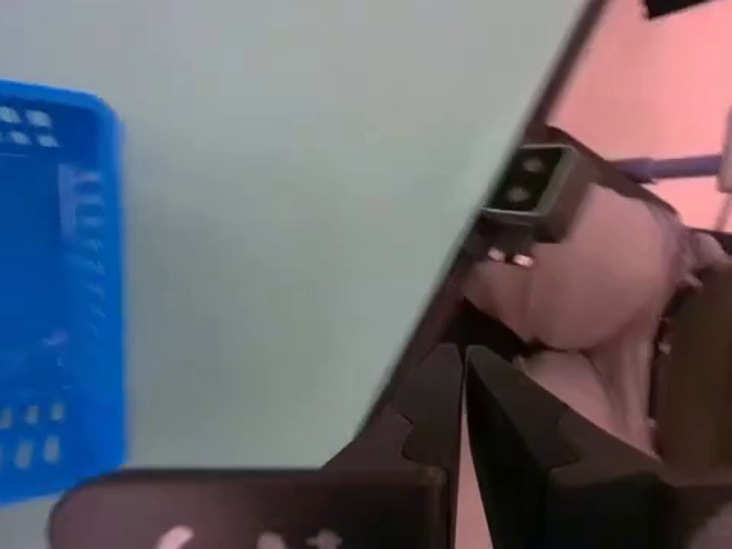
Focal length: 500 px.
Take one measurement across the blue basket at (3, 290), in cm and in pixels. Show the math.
Physical size ≈ 12.0 cm
Opposite edges: (25, 84), (25, 499)
Apparent size = 499 - 84 = 415 px
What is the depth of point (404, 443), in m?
0.063
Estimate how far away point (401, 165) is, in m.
0.258
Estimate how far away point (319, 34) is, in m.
0.225
